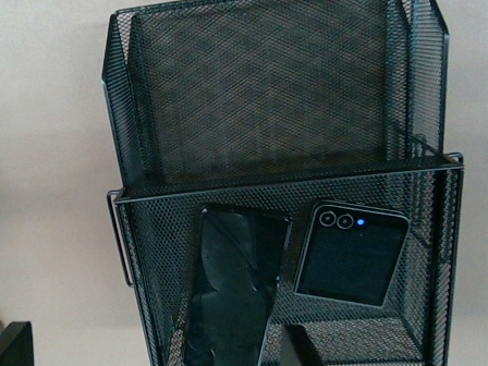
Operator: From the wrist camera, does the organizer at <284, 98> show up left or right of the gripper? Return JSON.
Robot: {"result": "right"}
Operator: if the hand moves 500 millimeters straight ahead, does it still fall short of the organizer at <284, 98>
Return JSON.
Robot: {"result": false}
